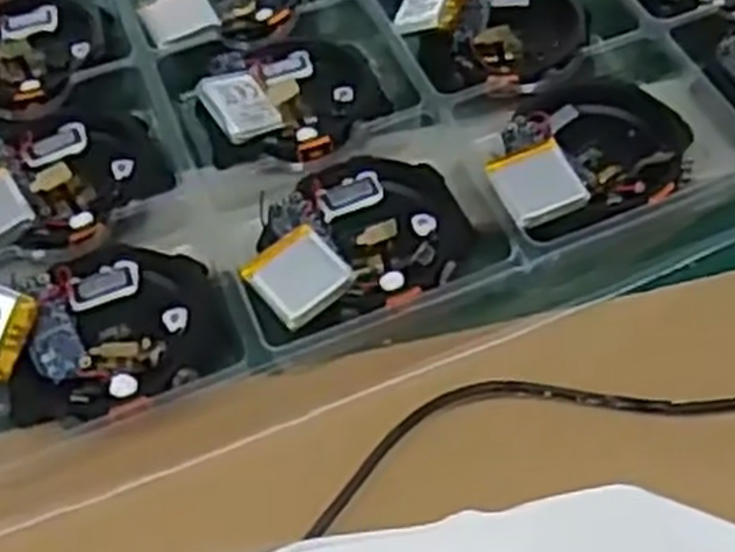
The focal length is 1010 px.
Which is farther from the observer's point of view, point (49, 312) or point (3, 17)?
point (3, 17)

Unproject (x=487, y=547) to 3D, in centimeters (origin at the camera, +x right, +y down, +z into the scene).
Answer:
(2.6, 5.8, 21.9)

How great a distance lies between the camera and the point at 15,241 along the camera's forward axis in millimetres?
277

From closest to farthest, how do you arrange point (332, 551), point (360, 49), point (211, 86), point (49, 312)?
point (332, 551) → point (49, 312) → point (211, 86) → point (360, 49)

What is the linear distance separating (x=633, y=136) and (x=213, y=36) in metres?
0.133

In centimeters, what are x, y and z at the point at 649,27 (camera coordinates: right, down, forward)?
(8.4, -7.3, 29.3)

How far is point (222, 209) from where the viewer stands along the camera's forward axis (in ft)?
0.955

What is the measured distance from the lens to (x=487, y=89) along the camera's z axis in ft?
0.970

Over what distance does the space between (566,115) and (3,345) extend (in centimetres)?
16.4

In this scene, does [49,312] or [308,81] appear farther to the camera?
[308,81]

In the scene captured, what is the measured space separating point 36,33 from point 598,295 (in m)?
0.203

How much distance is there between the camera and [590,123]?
29.1 centimetres

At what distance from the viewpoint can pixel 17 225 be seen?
276mm

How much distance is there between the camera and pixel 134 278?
273 mm

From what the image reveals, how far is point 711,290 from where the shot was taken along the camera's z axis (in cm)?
26.7

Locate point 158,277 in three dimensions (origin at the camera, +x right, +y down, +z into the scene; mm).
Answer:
(-56, 0, 276)

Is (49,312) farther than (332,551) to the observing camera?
Yes

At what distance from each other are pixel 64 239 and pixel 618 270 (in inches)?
5.89

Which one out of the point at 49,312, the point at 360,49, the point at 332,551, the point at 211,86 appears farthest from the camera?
the point at 360,49

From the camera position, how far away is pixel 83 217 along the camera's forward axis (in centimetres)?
28.6

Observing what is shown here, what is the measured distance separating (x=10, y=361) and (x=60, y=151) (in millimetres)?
76

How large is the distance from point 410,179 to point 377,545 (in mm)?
106

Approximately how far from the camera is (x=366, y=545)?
0.221 metres
